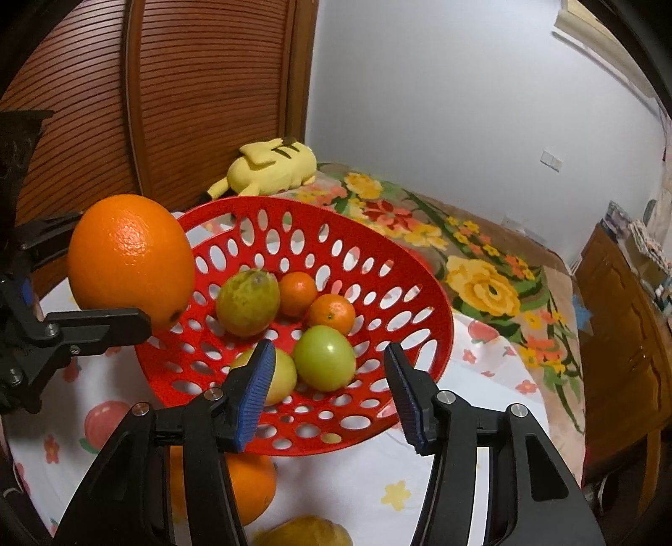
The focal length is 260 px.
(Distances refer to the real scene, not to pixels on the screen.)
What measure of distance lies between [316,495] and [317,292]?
194 mm

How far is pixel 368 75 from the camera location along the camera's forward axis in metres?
1.494

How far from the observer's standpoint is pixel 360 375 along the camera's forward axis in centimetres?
20.1

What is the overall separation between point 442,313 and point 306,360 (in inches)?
4.30

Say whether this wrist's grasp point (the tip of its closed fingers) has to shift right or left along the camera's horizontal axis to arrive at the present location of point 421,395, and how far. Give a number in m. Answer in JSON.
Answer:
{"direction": "right", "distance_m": 0.030}

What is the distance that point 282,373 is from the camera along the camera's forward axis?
0.617 ft

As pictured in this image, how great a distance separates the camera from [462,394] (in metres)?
0.220

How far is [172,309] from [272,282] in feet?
0.396

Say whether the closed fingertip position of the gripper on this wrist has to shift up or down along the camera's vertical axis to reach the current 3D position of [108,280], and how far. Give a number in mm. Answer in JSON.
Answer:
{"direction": "up", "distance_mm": 36}

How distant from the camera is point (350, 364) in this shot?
20.1cm

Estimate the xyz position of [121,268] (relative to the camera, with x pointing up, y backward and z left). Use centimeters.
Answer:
(0.4, -8.5, 9.0)

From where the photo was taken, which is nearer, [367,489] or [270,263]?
[367,489]

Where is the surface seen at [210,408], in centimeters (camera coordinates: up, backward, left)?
(-4.1, -6.8, 3.7)

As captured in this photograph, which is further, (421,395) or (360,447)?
(360,447)

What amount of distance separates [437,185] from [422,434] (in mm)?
2046

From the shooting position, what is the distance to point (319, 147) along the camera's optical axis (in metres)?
2.107

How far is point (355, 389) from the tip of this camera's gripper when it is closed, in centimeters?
7.9

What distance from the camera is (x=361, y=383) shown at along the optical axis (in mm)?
193

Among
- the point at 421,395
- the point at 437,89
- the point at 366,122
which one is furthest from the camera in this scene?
the point at 366,122

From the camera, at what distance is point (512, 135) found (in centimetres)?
123.0

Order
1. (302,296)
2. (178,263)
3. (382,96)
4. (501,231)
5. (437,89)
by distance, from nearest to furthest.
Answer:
(178,263) < (302,296) < (501,231) < (437,89) < (382,96)

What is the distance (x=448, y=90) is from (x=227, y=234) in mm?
1869

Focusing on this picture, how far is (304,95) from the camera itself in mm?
1710

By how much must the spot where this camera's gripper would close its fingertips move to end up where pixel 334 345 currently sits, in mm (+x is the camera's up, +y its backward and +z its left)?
(-18, -74, -3)

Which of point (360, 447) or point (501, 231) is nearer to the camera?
point (360, 447)

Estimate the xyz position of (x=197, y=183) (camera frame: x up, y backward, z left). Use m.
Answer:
(0.350, -0.821, 0.486)

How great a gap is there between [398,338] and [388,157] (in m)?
1.983
